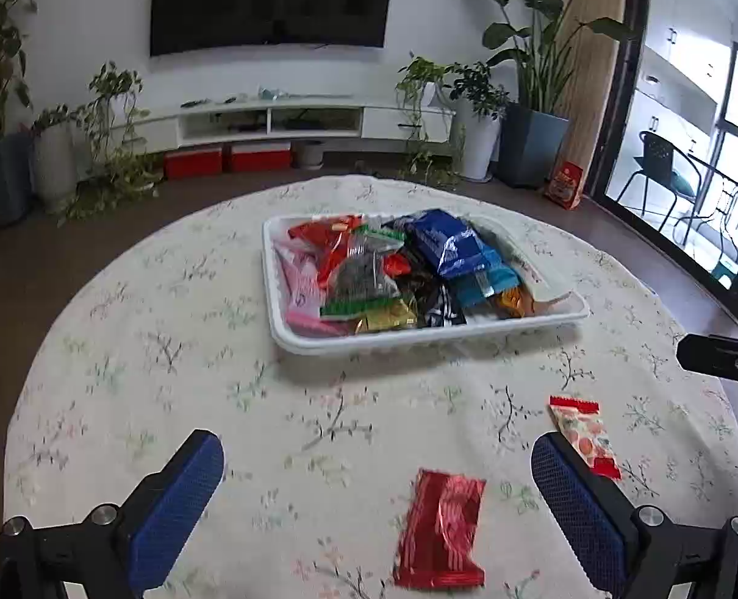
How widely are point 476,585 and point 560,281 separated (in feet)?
0.839

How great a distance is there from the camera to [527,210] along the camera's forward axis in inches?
76.09

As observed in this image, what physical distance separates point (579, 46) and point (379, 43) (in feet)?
4.407

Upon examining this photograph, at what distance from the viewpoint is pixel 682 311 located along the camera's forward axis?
137.4cm

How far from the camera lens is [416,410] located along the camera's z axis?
231 mm

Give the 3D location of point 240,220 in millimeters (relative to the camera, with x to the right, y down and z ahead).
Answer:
(-156, -97, 434)

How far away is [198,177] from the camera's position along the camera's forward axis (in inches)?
74.08

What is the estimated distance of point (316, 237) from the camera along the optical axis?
0.329 m

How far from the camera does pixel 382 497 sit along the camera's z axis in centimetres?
18.0

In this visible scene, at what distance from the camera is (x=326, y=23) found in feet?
5.538

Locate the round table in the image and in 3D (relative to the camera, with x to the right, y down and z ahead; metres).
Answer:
(144,364), at (-0.163, 0.044, 0.237)

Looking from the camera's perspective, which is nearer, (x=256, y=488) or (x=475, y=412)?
(x=256, y=488)

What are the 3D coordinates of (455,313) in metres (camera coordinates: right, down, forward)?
(0.067, 0.010, 0.288)

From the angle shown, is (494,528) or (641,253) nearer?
(494,528)

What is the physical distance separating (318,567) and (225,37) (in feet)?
7.431

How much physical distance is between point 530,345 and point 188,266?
325 mm

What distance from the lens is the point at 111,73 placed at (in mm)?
1341

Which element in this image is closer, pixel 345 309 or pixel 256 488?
pixel 256 488
